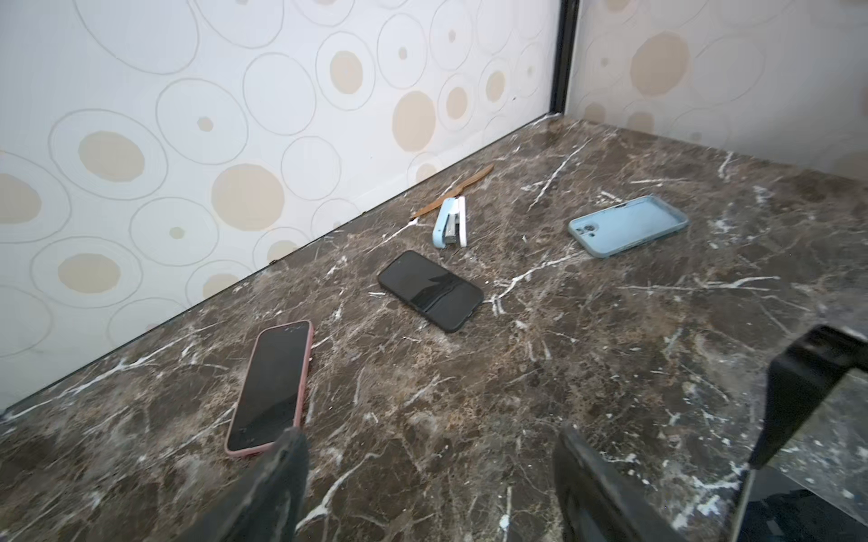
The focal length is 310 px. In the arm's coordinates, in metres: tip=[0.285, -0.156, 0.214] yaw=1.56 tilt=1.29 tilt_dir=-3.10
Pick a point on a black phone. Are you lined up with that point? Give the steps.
Black phone: pixel (430, 290)
Going straight down, the gripper lands: below the picture
Error right in the picture ~ -0.029 m
Error up in the picture ~ 0.252 m
Picture right, in the arm's axes = (cos(yaw), sin(yaw)) = (cos(1.56), sin(1.56)) = (0.011, 1.000)
Picture up, in the arm's axes = (-sin(yaw), cos(yaw)) = (-1.000, 0.011)
Move = error right * picture right + error up * picture up = -0.029 * (0.011, 1.000) + 0.252 * (-1.000, 0.011) = (-0.252, -0.026) m
Goal = tip + move = (0.285, -0.156) + (-0.252, -0.026) = (0.033, -0.182) m
Distance to move = sqrt((-0.252)**2 + (-0.026)**2) = 0.253 m
Lined up (within 0.02 m)? 0.253 >= 0.02, so no
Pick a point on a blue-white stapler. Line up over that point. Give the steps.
Blue-white stapler: pixel (451, 227)
Going straight down, the gripper lands: below the picture
Error right in the picture ~ 0.009 m
Error up in the picture ~ 0.359 m
Picture right, in the arm's axes = (cos(yaw), sin(yaw)) = (cos(1.56), sin(1.56)) = (0.011, 1.000)
Picture up, in the arm's axes = (-sin(yaw), cos(yaw)) = (-1.000, 0.011)
Move = error right * picture right + error up * picture up = 0.009 * (0.011, 1.000) + 0.359 * (-1.000, 0.011) = (-0.359, 0.013) m
Goal = tip + move = (0.285, -0.156) + (-0.359, 0.013) = (-0.074, -0.143) m
Distance to move = sqrt((-0.359)**2 + 0.013**2) = 0.359 m
Lined up before the move (within 0.02 m)? 0.359 >= 0.02, so no
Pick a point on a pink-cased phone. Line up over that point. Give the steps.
Pink-cased phone: pixel (270, 384)
Going straight down, the gripper lands: below the picture
Error right in the picture ~ -0.218 m
Error up in the picture ~ 0.143 m
Picture right, in the arm's axes = (cos(yaw), sin(yaw)) = (cos(1.56), sin(1.56)) = (0.011, 1.000)
Picture up, in the arm's axes = (-sin(yaw), cos(yaw)) = (-1.000, 0.011)
Move = error right * picture right + error up * picture up = -0.218 * (0.011, 1.000) + 0.143 * (-1.000, 0.011) = (-0.145, -0.216) m
Goal = tip + move = (0.285, -0.156) + (-0.145, -0.216) = (0.140, -0.372) m
Distance to move = sqrt((-0.145)**2 + (-0.216)**2) = 0.260 m
Lined up before the move (within 0.02 m)? 0.260 >= 0.02, so no
